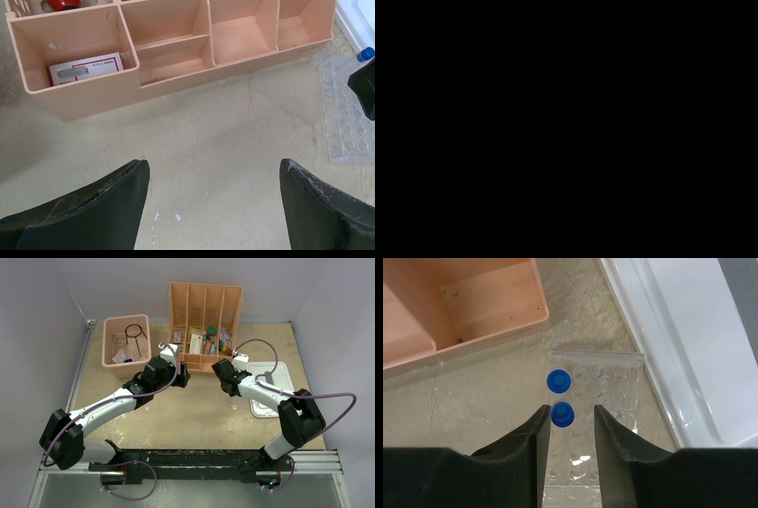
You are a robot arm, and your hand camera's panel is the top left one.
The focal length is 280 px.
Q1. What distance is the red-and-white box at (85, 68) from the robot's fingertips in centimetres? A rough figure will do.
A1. 21 centimeters

